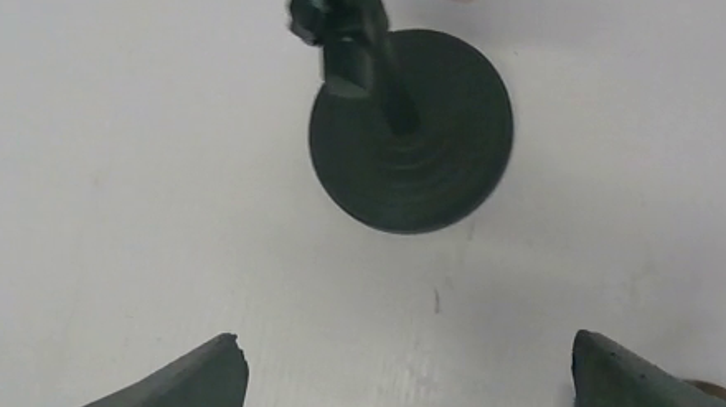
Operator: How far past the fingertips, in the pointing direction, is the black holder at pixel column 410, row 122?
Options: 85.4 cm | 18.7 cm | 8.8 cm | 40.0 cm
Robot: 18.7 cm
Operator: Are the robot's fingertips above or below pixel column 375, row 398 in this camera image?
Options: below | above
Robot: above
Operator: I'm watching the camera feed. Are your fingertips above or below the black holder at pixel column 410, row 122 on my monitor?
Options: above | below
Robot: below
